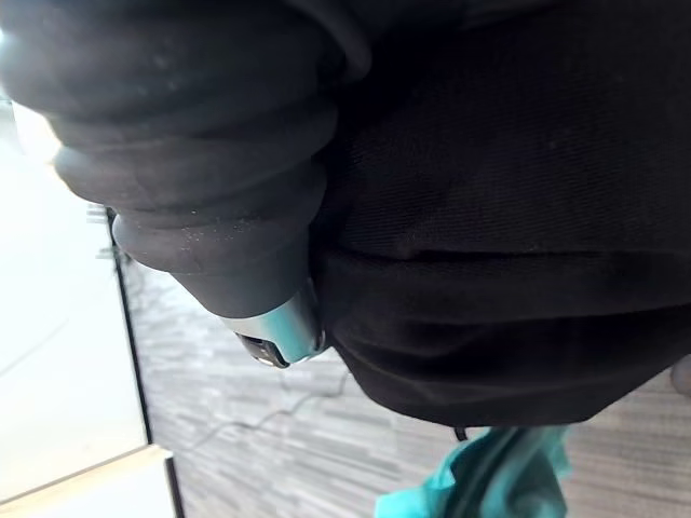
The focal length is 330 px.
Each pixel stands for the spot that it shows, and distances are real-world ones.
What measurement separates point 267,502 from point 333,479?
54.0 cm

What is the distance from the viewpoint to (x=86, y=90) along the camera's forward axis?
3.6cm

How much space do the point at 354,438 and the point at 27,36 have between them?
109.2cm

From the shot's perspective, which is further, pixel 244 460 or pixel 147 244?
pixel 244 460

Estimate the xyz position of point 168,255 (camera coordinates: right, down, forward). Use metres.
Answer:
(-0.029, -0.003, 0.056)

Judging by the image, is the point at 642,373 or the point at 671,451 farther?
the point at 671,451

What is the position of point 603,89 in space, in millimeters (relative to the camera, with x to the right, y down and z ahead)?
(39, -26, 47)

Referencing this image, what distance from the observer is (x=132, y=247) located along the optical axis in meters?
0.058

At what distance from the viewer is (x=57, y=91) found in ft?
0.120

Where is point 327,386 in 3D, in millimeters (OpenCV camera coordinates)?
(-29, 375, 1051)

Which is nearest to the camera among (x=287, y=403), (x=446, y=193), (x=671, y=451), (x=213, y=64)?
(x=213, y=64)

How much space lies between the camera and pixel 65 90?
37mm

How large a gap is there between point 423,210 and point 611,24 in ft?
0.120

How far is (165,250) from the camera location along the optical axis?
0.056 metres

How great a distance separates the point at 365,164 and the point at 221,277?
3.6 cm

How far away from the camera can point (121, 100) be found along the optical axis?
0.124 ft

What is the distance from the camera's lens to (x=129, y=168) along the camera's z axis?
0.147 ft

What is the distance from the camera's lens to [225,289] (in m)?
0.066

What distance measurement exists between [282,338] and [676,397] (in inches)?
26.66

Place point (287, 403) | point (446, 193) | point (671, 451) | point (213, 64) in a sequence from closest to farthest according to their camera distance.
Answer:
point (213, 64) < point (446, 193) < point (671, 451) < point (287, 403)

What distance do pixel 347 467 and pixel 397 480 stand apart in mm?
201

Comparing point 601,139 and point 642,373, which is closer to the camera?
point 601,139

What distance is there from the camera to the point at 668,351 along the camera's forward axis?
2.90 inches
